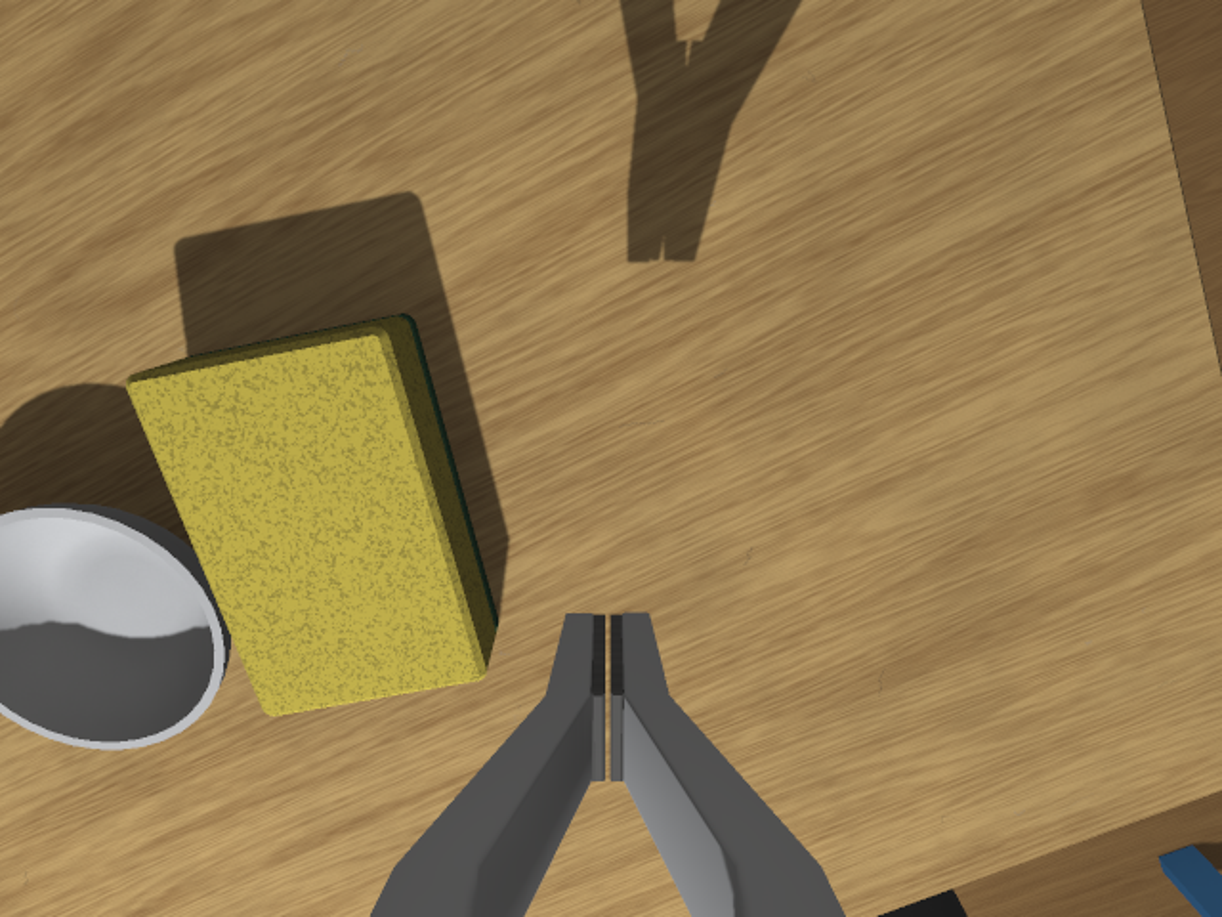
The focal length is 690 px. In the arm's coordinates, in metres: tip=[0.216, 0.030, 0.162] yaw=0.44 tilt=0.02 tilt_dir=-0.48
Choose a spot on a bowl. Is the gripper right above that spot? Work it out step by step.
Bowl: pixel (104, 627)
Spot straight below the gripper: (604, 513)
Gap right in the image ≈ -0.168 m
Gap up in the image ≈ -0.040 m
Image right, in the arm's axes = (cos(yaw), sin(yaw)) = (cos(0.44), sin(0.44)) = (0.905, 0.426)
Image up, in the arm's axes = (-sin(yaw), cos(yaw)) = (-0.426, 0.905)
Move = gap right × image right + gap up × image up = -0.168 × (0.905, 0.426) + (-0.040) × (-0.426, 0.905) = (-0.135, -0.108) m
Target = tip + move = (0.216, 0.030) + (-0.135, -0.108) = (0.081, -0.078) m
Distance to move = √((-0.135)² + (-0.108)²) = 0.173 m
Lined up (within 0.02 m)? 0.173 ≥ 0.02, so no
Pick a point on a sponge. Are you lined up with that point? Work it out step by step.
Sponge: pixel (325, 512)
Spot straight below the gripper: (604, 513)
Gap right in the image ≈ -0.078 m
Gap up in the image ≈ 0.013 m
Image right, in the arm's axes = (cos(yaw), sin(yaw)) = (cos(0.44), sin(0.44)) = (0.905, 0.426)
Image up, in the arm's axes = (-sin(yaw), cos(yaw)) = (-0.426, 0.905)
Move = gap right × image right + gap up × image up = -0.078 × (0.905, 0.426) + 0.013 × (-0.426, 0.905) = (-0.076, -0.021) m
Target = tip + move = (0.216, 0.030) + (-0.076, -0.021) = (0.140, 0.009) m
Distance to move = √((-0.076)² + (-0.021)²) = 0.079 m
Lined up (within 0.02 m)? 0.079 ≥ 0.02, so no
